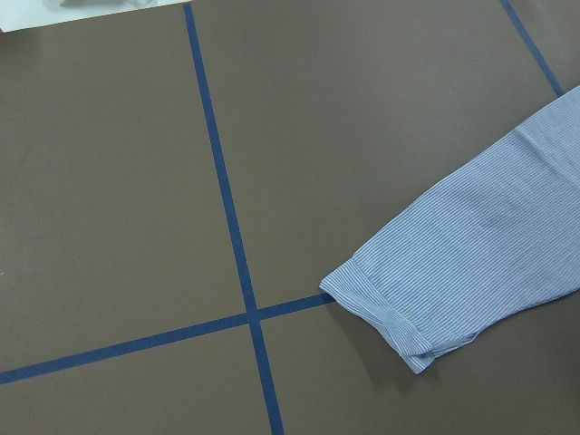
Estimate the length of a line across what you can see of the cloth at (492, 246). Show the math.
Physical size ≈ 14.8 cm
Endpoints: (444, 178), (534, 305)
Apparent size = √((534 - 444)² + (305 - 178)²) = 156 px
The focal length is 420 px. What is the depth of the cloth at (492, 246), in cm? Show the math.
Distance from the camera = focal length × physical size / apparent size = 420 × 14.8 / 156 = 39.8 cm
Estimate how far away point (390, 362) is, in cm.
37.4
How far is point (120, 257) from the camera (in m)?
0.404
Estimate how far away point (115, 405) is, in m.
0.356
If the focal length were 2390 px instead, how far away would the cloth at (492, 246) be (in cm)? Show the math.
Distance from the camera = focal length × physical size / apparent size = 2390 × 14.8 / 156 = 226.7 cm
